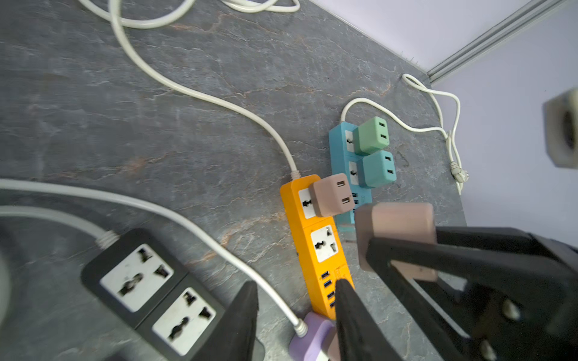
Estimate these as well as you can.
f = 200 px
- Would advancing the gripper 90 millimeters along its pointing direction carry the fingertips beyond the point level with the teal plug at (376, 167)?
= no
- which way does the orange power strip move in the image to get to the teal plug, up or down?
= up
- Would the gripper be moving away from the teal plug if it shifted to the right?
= no
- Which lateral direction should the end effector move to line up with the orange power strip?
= right
